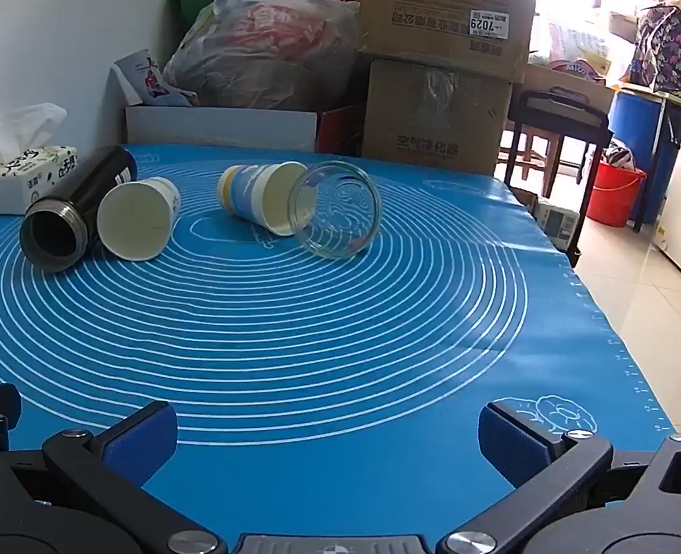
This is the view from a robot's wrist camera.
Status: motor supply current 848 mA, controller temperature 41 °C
Query: Along the viewing direction, how far away is the mat at [275, 327] in millimetres?
Result: About 314 millimetres.
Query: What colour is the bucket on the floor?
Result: Red
Query: Work out how far the flask at [76, 210] is from the camera's viewpoint. Answer in millimetres.
Result: About 337 millimetres.
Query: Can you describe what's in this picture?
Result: A robot gripper faces a table with a blue mat, where a dark bottle, two paper cups and a clear glass container lie on their sides, with cardboard boxes and a full plastic bag behind them.
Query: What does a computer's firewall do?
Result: Filters network traffic to block unwanted connections
Query: Say the depth of the point at [637, 195]. Answer in millimetres.
Result: About 2107 millimetres.
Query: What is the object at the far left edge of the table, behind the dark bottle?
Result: It is a box of tissues with one tissue sticking out of the top.
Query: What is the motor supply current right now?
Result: 848 mA
